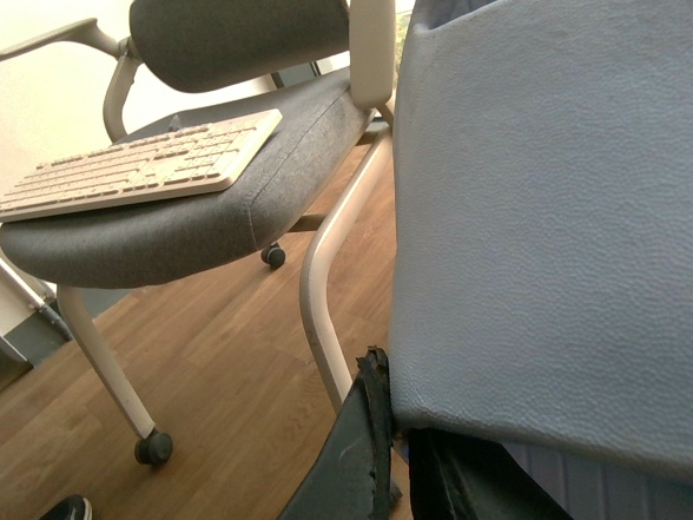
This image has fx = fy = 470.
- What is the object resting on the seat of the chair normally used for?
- Typing on a computer.
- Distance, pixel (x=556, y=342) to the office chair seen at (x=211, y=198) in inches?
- About 16 inches.
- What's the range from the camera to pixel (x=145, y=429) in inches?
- About 30 inches.
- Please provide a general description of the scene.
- A grey chair with a light-coloured frame stands on a wood-look floor, and a pale keyboard rests on its seat. A large blue-grey object with a textured, leather-like surface fills much of the right side of the view. Dark, worn gripper parts are visible along the bottom edge.
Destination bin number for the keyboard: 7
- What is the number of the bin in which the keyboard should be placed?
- The keyboard should be placed in bin number 7.
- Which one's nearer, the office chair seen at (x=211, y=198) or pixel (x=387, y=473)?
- Pixel (x=387, y=473).
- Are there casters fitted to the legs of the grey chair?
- Yes, dark casters are visible on the legs of the chair.
